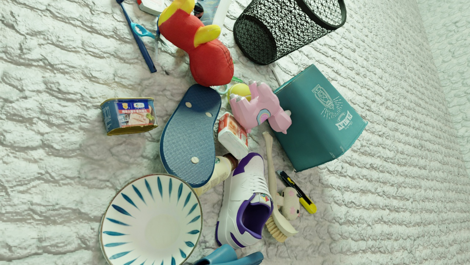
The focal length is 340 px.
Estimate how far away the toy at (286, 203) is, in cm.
87.4
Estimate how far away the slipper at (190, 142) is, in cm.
71.6
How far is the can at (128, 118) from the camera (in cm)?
64.0
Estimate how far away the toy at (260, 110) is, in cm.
80.9
